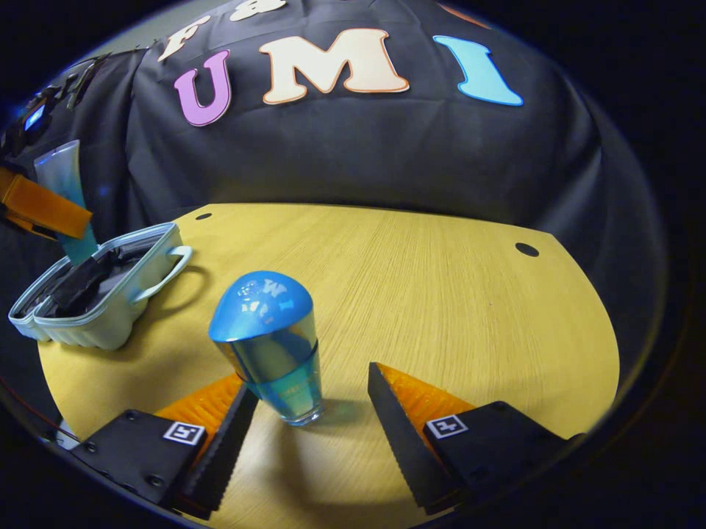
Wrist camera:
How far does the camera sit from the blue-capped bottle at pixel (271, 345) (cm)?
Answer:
7.1 cm
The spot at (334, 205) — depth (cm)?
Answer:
61.5 cm
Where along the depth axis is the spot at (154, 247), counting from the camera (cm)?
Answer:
26.6 cm
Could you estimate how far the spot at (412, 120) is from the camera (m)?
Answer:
0.436 m
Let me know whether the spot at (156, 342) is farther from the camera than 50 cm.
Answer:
No
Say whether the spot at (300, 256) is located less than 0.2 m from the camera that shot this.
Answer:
No
